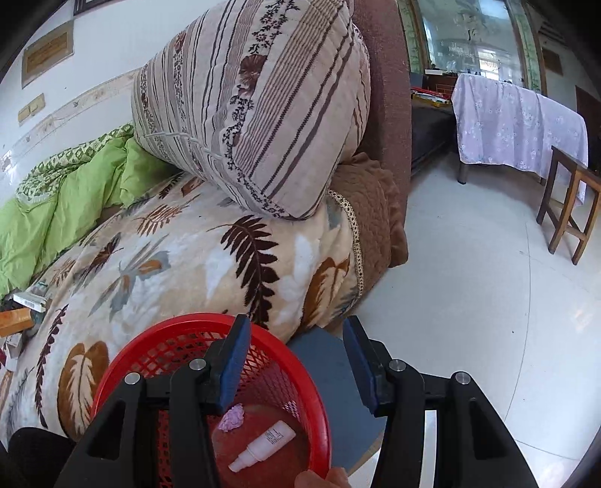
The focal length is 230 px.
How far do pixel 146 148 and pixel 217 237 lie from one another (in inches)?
23.08

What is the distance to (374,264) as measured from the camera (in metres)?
0.411

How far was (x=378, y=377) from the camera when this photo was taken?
0.070 meters

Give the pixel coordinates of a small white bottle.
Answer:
(263, 445)

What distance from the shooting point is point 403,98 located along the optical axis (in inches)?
16.27

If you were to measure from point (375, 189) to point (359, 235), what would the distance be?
0.090 metres

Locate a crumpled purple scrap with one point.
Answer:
[233,417]

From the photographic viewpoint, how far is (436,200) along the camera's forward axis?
1084 millimetres

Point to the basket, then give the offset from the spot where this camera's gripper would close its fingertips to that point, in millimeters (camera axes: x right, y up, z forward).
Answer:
[124, 360], offset (-163, -59, 28)

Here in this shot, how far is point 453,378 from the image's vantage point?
0.201ft

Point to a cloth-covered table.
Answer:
(518, 120)

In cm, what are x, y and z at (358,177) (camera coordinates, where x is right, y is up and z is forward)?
(10.4, 13.8, 36.4)

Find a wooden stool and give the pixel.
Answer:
[571, 203]

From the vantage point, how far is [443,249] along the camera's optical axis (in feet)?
2.646

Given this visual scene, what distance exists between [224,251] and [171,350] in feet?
0.440

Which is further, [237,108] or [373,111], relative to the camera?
[373,111]

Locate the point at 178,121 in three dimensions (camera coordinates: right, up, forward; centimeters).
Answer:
(-23.6, 27.6, 35.9)

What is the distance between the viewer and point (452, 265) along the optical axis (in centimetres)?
73.3

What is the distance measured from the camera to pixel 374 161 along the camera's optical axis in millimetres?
385

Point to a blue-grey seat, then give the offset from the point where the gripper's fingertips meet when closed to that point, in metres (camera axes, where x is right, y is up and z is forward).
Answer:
[331,375], offset (0.046, -0.122, 0.153)

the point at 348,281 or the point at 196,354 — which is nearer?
the point at 196,354

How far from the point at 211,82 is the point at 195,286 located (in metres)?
0.245

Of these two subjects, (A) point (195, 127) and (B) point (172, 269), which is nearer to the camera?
(B) point (172, 269)
